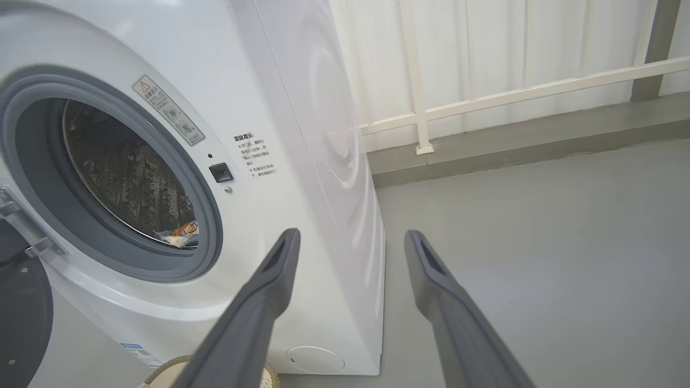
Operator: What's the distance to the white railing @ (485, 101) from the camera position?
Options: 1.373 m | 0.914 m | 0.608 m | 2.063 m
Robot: 0.914 m
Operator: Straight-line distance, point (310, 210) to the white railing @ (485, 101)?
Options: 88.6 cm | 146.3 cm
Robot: 88.6 cm
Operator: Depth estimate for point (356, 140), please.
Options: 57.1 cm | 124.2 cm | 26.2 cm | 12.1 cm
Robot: 57.1 cm
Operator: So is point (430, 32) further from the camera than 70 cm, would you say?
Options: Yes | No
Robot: Yes
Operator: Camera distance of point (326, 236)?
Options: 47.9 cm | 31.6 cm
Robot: 31.6 cm
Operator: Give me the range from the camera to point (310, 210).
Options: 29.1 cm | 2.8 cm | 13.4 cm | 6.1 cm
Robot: 29.1 cm
